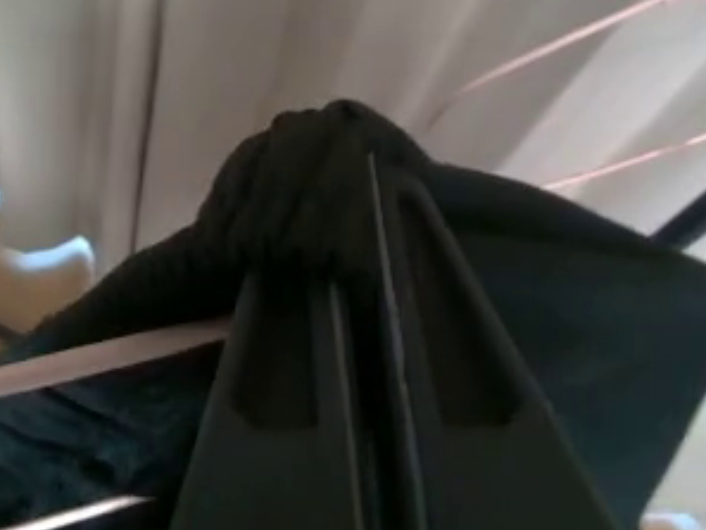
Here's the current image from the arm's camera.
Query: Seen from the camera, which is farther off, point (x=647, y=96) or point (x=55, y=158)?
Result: point (x=55, y=158)
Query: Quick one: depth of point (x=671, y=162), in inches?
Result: 30.3
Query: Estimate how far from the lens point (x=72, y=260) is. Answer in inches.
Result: 51.5
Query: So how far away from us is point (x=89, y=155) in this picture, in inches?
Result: 41.4
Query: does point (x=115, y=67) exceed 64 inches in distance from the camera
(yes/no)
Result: No
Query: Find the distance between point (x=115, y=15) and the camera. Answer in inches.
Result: 32.0
